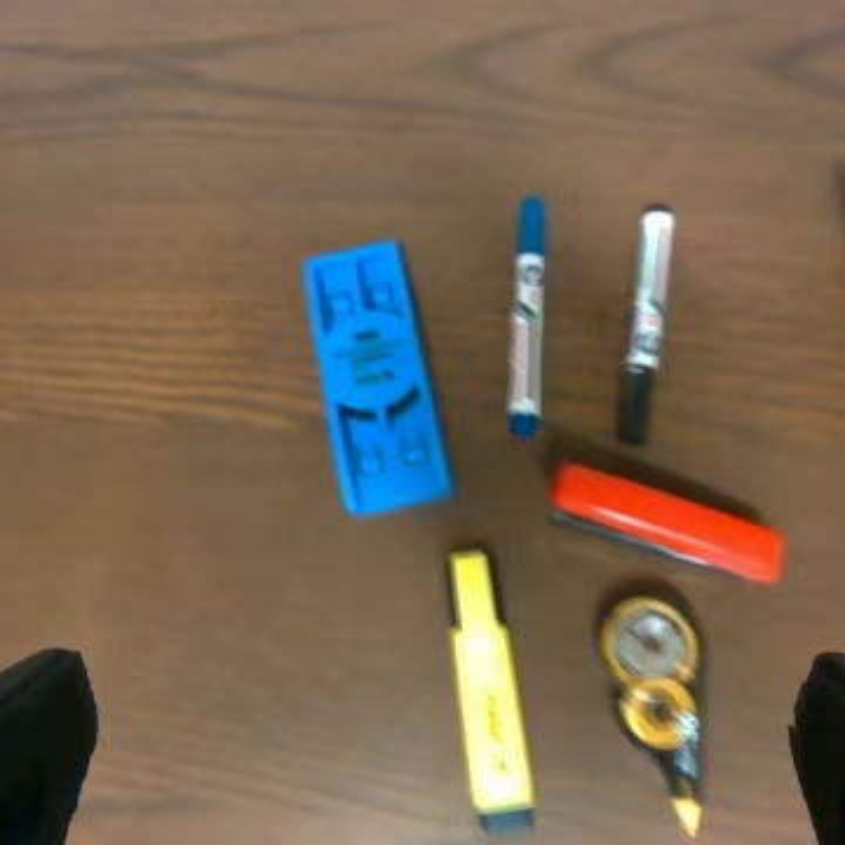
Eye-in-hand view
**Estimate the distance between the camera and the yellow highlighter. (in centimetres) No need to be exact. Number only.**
34

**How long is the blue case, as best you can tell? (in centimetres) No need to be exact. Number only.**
14

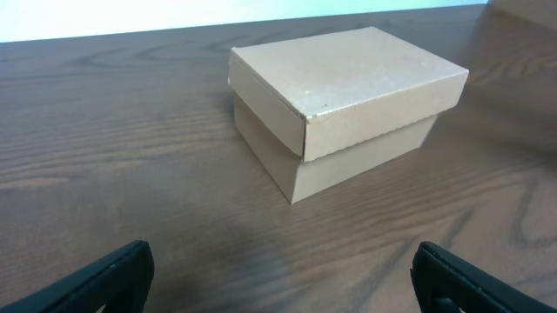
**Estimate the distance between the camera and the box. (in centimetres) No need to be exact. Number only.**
23

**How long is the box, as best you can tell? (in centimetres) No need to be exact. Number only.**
24

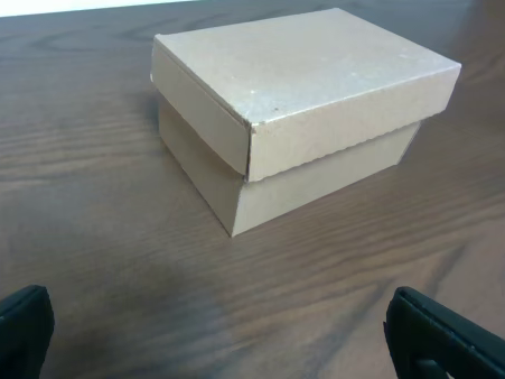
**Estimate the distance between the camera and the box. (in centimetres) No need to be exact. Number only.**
22

